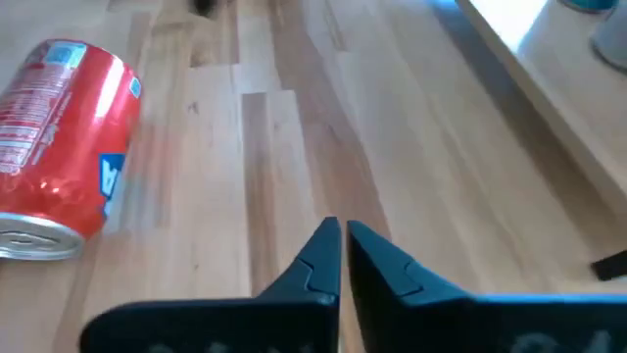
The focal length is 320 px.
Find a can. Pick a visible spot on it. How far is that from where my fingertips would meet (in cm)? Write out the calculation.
Where the fingertips would meet: pixel (349, 231), depth ≈ 10.9 cm
Can: pixel (71, 96), depth ≈ 17.0 cm
Forward = object depth - fingertip depth = 17.0 - 10.9 = 6.1 cm
Right of the fingertips ≈ -14.5 cm
Down from the fingertips ≈ -6.2 cm
Distance = √(forward² + right² + down²) = √(6.1² + (-14.5)² + (-6.2)²) = 16.9 cm
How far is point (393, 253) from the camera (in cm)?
7.6
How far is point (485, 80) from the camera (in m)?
0.286
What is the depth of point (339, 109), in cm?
25.8
